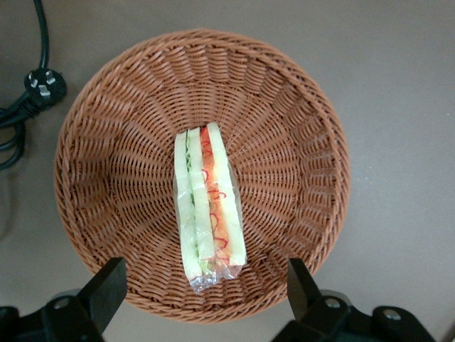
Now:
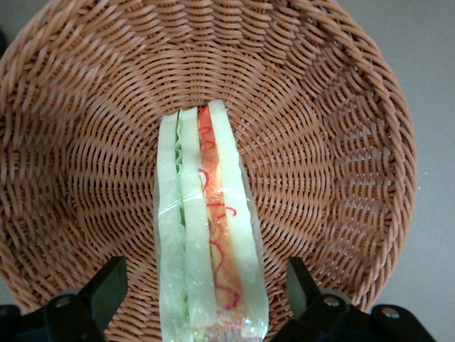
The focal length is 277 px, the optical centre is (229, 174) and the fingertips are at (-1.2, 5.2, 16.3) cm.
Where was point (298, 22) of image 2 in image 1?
[264, 69]
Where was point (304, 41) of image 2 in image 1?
[270, 80]
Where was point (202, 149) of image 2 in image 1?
[204, 156]
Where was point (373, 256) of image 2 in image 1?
[325, 225]
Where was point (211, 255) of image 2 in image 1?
[210, 221]
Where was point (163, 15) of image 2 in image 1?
[174, 67]
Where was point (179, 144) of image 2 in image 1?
[188, 153]
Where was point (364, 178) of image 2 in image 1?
[318, 172]
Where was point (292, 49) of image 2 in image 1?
[263, 85]
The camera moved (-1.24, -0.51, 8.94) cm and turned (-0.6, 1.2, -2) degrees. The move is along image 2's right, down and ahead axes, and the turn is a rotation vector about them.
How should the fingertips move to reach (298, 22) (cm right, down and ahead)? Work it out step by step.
Match in image 1: (264, 69)
Lens distortion: small
Corrected for the turn = (264, 69) rotated by (0.6, -1.2, 2) degrees = (262, 67)
Shift in y = 67 - 22 = 45 px
Pixels from centre = 67 - 174 = -107 px
Depth = (focal length · move down - pixels from centre · move ahead) / shift = (277 · (-0.51) - (-107) · 8.94) / 45 = (-141.27 - (-956.58)) / 45 = 815.31 / 45 = 18.1 cm
Right of the camera = (x - centre x) · depth / focal length = (298 - 229) · 18.1 / 277 = 4.5 cm
Down from the camera = (y - centre y) · depth / focal length = (22 - 174) · 18.1 / 277 = -9.9 cm
From the fingertips = (right, down, depth) - fingertips = (4.5, -9.9, 18.1) - (-1.2, 5.2, 16.3) = (5.7, -15.1, 1.8) cm
Is that point where the fingertips would close? no
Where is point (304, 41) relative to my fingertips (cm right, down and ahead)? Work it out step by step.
Match in image 1: (270, 80)
Lens distortion: small
Corrected for the turn = (270, 80) rotated by (0.6, -1.2, 2) degrees = (268, 78)
Shift in y = 78 - 41 = 37 px
Pixels from centre = 78 - 174 = -96 px
Depth = (focal length · move down - pixels from centre · move ahead) / shift = (277 · (-0.51) - (-96) · 8.94) / 37 = (-141.27 - (-858.24)) / 37 = 716.97 / 37 = 19.4 cm
Right of the camera = (x - centre x) · depth / focal length = (304 - 229) · 19.4 / 277 = 5.3 cm
Down from the camera = (y - centre y) · depth / focal length = (41 - 174) · 19.4 / 277 = -9.3 cm
From the fingertips = (right, down, depth) - fingertips = (5.3, -9.3, 19.4) - (-1.2, 5.2, 16.3) = (6.5, -14.5, 3.1) cm
Is that point where the fingertips would close? no
